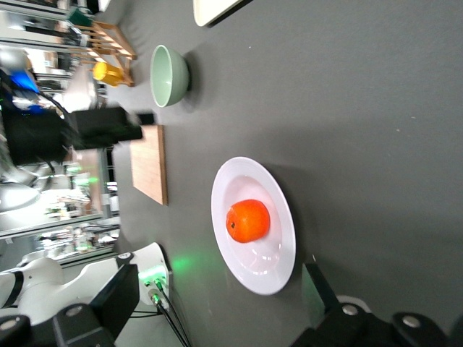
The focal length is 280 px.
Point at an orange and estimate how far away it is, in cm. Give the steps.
Position in the image: (248, 220)
Endpoints: (227, 226), (269, 215)
Size in pixels = √((269 - 227)² + (226 - 215)²) = 43 px
True size ≈ 6.8 cm
Depth = focal length · true size / size in pixels = 280 · 6.8 / 43 = 44.3 cm
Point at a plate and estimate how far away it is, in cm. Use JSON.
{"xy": [272, 267], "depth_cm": 42.4}
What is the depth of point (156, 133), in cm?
80.2
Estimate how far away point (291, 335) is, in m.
0.442
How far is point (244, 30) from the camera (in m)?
0.447
